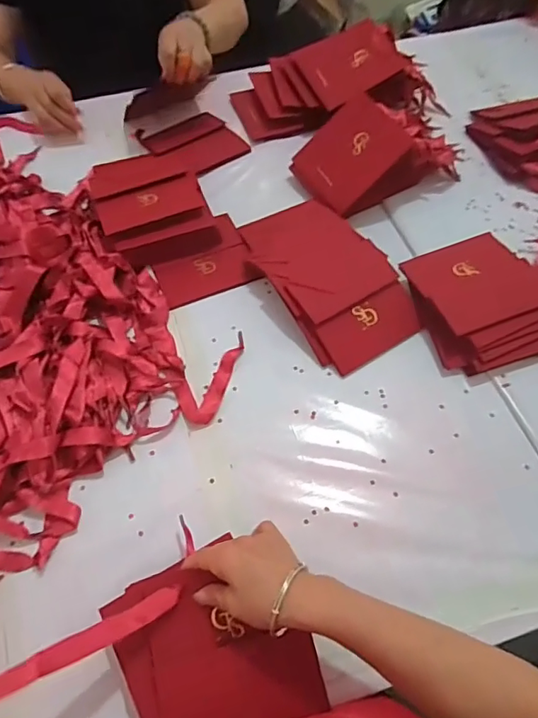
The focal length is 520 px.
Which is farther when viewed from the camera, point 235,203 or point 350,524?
point 235,203

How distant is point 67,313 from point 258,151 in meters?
0.440

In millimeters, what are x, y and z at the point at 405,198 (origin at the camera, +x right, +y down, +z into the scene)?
(211, -249, 810)

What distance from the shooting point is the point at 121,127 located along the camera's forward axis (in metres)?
0.885

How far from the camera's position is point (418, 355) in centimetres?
66.7

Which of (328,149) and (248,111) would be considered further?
(248,111)

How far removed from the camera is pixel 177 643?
0.460 meters

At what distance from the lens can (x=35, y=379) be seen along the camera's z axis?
582mm

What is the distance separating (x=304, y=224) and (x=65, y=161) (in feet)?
1.377

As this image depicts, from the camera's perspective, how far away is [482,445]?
2.002 ft

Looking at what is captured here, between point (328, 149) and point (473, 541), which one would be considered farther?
point (328, 149)

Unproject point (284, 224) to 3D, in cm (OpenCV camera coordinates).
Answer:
(2.3, -19.7, 75.5)

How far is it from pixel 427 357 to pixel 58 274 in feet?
1.589

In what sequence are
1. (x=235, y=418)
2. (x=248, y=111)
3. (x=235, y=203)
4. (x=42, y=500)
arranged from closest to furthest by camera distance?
(x=42, y=500) < (x=235, y=418) < (x=235, y=203) < (x=248, y=111)

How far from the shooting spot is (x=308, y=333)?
653mm

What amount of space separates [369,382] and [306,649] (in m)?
0.307

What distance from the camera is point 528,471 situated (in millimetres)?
597

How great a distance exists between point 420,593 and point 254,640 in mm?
182

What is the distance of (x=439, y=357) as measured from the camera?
66.1cm

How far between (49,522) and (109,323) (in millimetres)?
254

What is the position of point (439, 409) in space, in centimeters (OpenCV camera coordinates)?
(20.4, 6.1, 62.9)

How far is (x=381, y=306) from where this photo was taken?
67.7 centimetres

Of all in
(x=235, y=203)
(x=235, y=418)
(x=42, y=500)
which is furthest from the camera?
(x=235, y=203)
